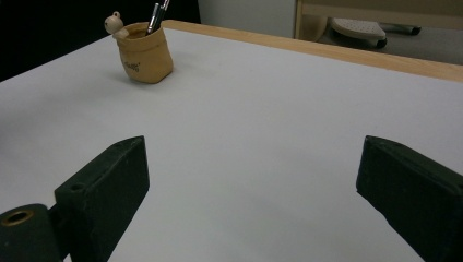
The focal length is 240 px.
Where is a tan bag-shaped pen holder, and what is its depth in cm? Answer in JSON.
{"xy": [143, 50], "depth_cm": 35.6}
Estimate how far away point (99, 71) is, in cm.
44.9
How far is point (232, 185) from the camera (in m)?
0.233
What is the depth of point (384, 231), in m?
0.187
